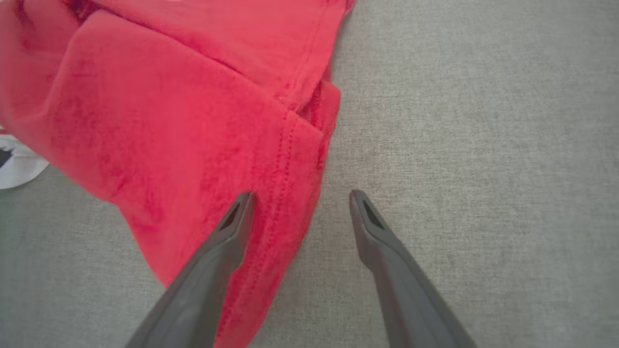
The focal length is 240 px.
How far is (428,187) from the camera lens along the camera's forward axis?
122mm

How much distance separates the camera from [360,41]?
15.9 cm

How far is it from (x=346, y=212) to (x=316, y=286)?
40 mm

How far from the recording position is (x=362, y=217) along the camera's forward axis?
0.092 metres

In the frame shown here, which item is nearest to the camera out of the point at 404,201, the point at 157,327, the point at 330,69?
the point at 157,327

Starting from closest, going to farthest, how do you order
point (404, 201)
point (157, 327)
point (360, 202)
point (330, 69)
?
point (157, 327)
point (360, 202)
point (404, 201)
point (330, 69)

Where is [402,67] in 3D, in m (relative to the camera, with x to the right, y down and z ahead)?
(0.057, -0.077, 0.146)

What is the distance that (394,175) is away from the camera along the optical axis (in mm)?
126

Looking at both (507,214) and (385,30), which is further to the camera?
(385,30)

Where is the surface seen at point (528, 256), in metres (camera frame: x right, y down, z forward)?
(0.102, 0.031, 0.107)

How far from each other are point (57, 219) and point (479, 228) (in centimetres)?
25.2

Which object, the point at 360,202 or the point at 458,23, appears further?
the point at 458,23

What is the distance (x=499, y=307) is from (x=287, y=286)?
0.099 meters

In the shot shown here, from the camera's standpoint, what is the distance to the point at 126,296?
12.9cm

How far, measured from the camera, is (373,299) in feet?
0.367

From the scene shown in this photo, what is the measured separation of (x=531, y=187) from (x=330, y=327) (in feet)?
0.399

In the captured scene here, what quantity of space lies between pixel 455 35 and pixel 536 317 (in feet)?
0.550

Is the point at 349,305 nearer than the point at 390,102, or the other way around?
the point at 349,305

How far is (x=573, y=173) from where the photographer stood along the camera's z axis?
11.4cm

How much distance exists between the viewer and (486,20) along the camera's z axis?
154 millimetres

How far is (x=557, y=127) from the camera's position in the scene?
12.2 cm

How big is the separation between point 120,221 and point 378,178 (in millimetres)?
154

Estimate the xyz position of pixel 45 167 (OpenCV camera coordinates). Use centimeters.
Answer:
(-19.2, -1.7, 16.1)
